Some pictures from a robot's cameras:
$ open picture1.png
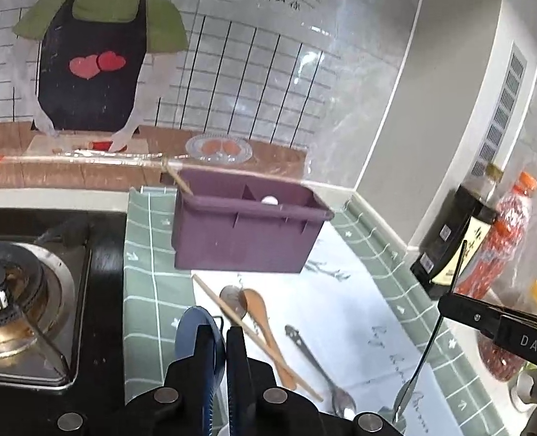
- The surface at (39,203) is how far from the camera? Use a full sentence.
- As far as I can tell, the surface at (39,203) is 38.5 centimetres from the camera.
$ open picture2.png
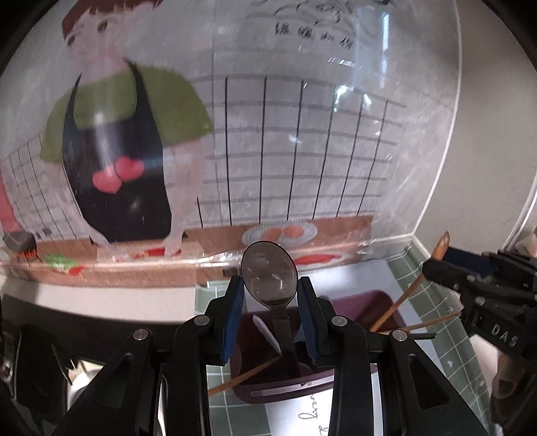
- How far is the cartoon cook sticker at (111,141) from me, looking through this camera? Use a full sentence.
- The camera sees the cartoon cook sticker at (111,141) at a depth of 17.5 centimetres.
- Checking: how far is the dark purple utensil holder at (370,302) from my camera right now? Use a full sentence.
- From where the picture was taken, the dark purple utensil holder at (370,302) is about 22.4 centimetres away.
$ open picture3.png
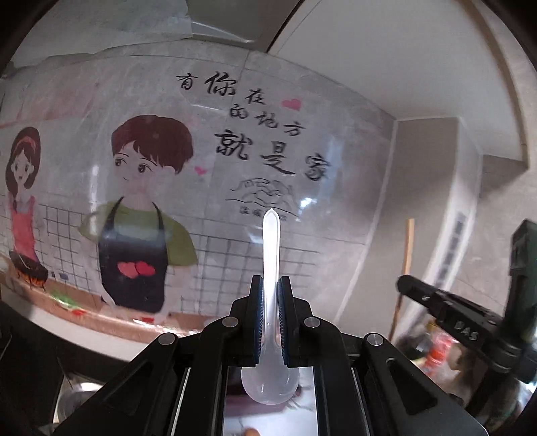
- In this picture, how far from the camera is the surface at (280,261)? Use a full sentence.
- Looking through the camera, the surface at (280,261) is about 43.8 centimetres away.
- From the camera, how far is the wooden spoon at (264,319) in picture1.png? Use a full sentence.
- From where the picture was taken, the wooden spoon at (264,319) in picture1.png is about 34.5 centimetres away.
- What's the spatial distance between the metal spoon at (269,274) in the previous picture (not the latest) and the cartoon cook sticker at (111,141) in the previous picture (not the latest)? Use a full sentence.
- The actual distance between the metal spoon at (269,274) in the previous picture (not the latest) and the cartoon cook sticker at (111,141) in the previous picture (not the latest) is close to 23.4 centimetres.
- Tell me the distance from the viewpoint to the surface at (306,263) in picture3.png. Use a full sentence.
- Seen from the camera, the surface at (306,263) in picture3.png lies at a depth of 45.8 centimetres.
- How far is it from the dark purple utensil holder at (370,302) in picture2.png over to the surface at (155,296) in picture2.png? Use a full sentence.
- The actual distance between the dark purple utensil holder at (370,302) in picture2.png and the surface at (155,296) in picture2.png is close to 33.8 centimetres.
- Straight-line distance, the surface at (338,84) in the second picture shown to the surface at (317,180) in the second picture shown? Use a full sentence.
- The surface at (338,84) in the second picture shown and the surface at (317,180) in the second picture shown are 13.1 centimetres apart.
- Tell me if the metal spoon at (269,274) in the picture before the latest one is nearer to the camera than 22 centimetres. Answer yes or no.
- yes
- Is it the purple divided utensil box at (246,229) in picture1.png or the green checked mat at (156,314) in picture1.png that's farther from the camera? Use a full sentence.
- Between the purple divided utensil box at (246,229) in picture1.png and the green checked mat at (156,314) in picture1.png, the object deeper in the scene is the purple divided utensil box.
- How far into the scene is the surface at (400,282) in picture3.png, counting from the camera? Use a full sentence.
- In camera coordinates, the surface at (400,282) in picture3.png has a depth of 17.0 centimetres.
